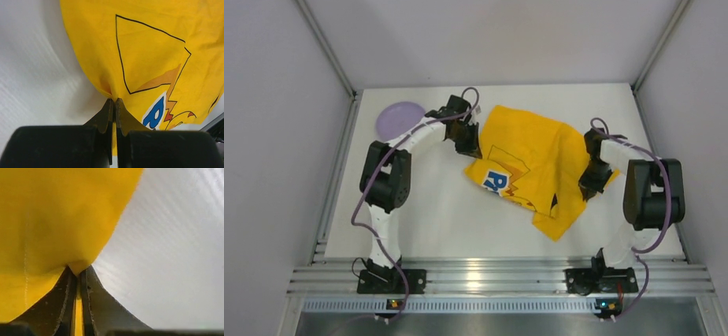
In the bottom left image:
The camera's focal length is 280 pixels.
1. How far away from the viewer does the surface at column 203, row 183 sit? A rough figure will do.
12 centimetres
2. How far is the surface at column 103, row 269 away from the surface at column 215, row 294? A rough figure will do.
9 centimetres
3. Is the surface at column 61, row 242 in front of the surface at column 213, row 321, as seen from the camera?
yes
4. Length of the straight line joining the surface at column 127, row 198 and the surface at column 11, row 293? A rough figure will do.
8 centimetres
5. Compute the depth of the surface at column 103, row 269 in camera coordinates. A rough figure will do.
15 centimetres
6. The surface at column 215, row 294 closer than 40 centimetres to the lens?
yes
